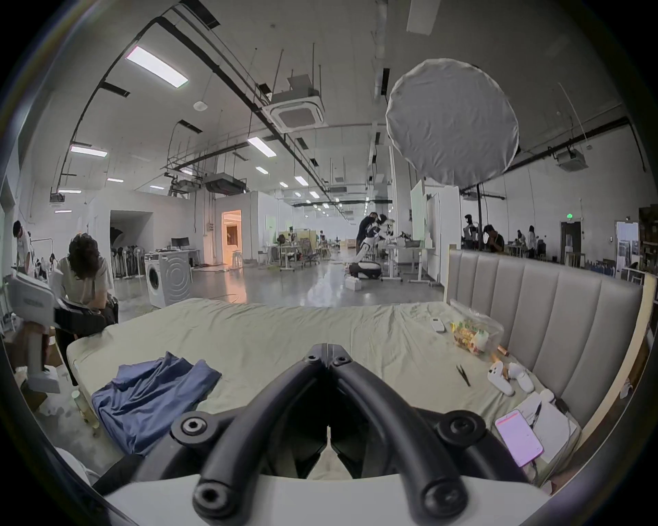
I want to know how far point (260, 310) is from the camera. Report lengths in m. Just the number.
1.128
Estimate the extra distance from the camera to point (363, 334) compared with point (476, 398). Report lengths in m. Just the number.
0.475
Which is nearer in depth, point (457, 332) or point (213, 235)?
point (457, 332)
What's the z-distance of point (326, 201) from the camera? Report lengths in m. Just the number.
7.595
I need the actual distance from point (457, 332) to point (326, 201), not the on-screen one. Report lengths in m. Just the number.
7.532
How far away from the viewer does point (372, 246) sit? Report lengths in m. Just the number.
4.212
